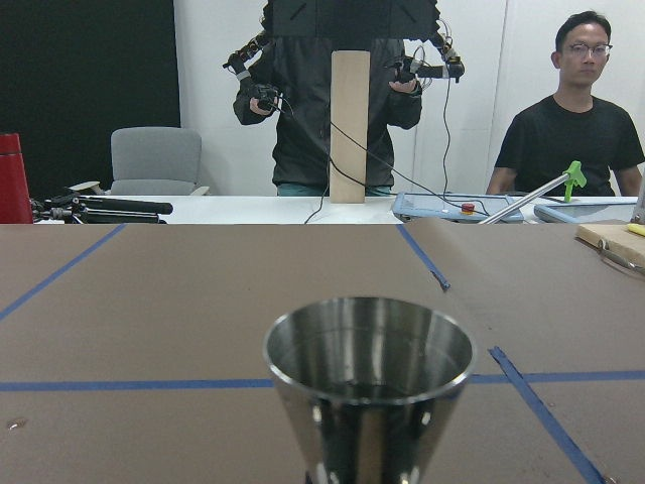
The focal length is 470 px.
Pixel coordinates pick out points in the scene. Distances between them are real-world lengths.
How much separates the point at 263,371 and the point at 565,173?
1.197 metres

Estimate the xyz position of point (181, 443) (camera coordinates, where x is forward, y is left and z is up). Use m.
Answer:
(0.262, 0.079, -0.111)

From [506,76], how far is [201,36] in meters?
1.590

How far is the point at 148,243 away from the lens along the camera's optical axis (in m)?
0.599

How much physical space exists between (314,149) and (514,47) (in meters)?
1.526

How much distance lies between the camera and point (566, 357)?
351 mm

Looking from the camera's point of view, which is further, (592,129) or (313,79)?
(592,129)

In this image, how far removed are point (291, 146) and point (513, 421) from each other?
141.5 centimetres

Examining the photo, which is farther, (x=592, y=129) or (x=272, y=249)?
(x=592, y=129)

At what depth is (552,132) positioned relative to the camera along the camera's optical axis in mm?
1789

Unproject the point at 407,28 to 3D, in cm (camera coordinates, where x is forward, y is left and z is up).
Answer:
(117.5, -21.2, 54.2)

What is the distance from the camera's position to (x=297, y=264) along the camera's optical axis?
533mm

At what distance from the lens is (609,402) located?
0.980 ft

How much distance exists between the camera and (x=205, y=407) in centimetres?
29.1

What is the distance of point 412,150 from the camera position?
258.9 cm

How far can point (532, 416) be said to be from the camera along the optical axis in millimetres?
285

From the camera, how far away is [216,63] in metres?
2.339

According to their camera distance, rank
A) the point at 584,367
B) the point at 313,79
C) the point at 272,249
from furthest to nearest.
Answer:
the point at 313,79, the point at 272,249, the point at 584,367

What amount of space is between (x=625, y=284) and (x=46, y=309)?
1.864ft

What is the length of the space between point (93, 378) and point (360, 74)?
106.7 centimetres

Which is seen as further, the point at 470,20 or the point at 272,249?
the point at 470,20

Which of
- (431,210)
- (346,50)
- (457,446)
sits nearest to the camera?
(457,446)

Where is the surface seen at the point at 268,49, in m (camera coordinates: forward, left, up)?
(1.593, 0.185, 0.662)
